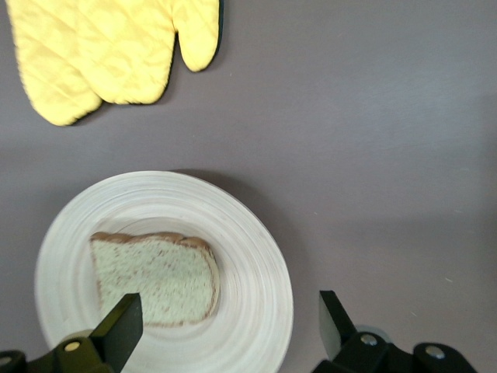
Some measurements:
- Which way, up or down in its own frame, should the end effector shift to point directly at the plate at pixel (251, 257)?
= down
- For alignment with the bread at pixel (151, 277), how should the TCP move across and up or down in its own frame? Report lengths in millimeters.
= 101 to the left, then 63 down
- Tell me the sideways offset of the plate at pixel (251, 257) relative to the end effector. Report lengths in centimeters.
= 1.4 to the right
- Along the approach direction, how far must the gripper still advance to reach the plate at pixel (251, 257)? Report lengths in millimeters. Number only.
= 162
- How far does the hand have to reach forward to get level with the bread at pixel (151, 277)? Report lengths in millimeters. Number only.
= 175
